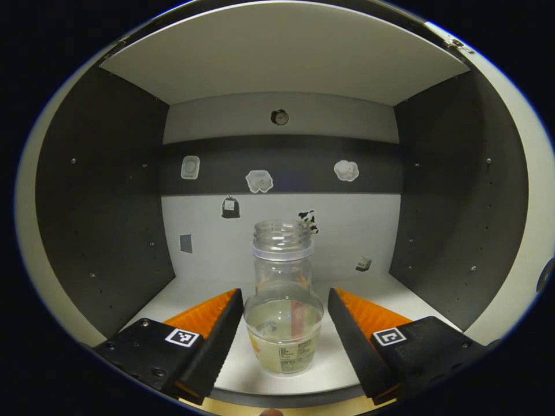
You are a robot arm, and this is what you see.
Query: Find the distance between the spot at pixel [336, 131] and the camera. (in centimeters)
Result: approximately 29.2 centimeters
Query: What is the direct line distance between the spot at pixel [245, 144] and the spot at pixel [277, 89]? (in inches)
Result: approximately 5.4 inches
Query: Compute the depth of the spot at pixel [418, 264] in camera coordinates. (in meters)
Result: approximately 0.240 meters
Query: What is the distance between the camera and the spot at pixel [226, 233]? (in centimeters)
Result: approximately 32.3 centimeters
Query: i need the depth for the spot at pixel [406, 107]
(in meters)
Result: approximately 0.242 meters
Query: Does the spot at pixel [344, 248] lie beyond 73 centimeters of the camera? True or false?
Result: false
